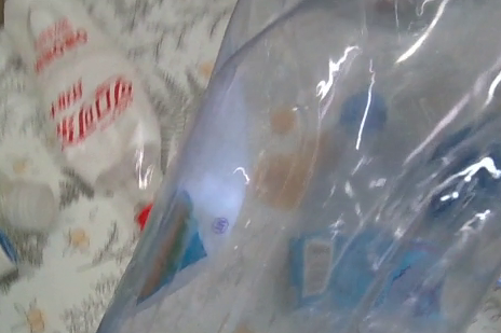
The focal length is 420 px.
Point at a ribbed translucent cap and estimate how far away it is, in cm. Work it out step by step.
Pixel: (31, 207)
Opposite edges: (3, 204), (58, 209)
Size in the image = sqrt((58 - 3)**2 + (209 - 204)**2) = 55 px
Physical size ~ 3.7 cm
Depth = focal length * physical size / size in the image = 420 * 3.7 / 55 = 28.3 cm
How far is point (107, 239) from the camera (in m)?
0.30
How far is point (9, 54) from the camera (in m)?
0.37
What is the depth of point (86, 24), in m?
0.32
